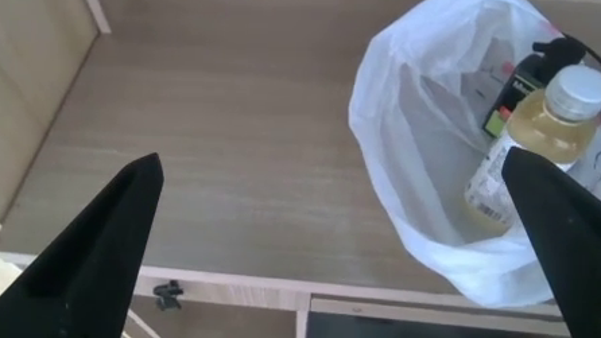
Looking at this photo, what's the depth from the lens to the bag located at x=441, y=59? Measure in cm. 54.6 centimetres
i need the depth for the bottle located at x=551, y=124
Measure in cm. 34.2 centimetres
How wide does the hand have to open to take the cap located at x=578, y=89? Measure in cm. 3.8 centimetres
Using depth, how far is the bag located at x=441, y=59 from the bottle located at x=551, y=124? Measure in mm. 231 millimetres
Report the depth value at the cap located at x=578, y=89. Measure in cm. 32.0 centimetres
